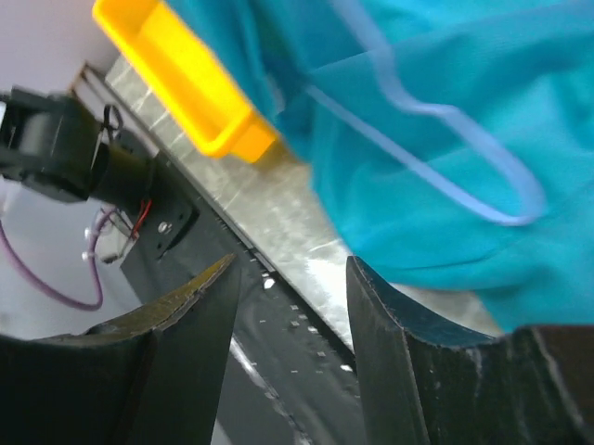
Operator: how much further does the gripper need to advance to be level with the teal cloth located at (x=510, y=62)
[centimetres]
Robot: 10
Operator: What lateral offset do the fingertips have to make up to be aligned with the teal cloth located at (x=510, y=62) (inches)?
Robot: 4 right
